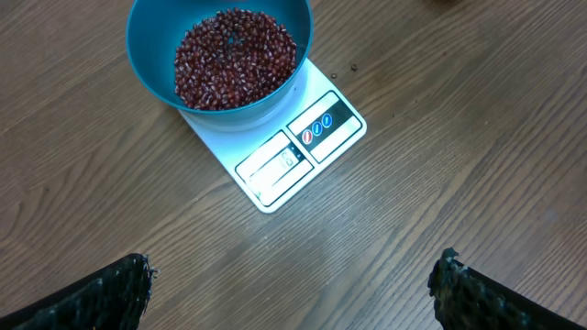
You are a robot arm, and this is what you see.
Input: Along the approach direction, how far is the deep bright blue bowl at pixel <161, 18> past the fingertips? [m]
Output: 0.263 m
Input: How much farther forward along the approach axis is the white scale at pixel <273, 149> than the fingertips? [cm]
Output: 23.0 cm
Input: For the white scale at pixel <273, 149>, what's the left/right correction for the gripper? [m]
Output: 0.023 m to the left
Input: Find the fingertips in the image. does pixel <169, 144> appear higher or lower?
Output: higher
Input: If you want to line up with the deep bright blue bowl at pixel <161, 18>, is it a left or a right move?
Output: left
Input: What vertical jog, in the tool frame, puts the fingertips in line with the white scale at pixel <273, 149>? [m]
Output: 0.056 m down
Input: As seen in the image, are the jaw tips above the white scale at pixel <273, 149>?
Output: no
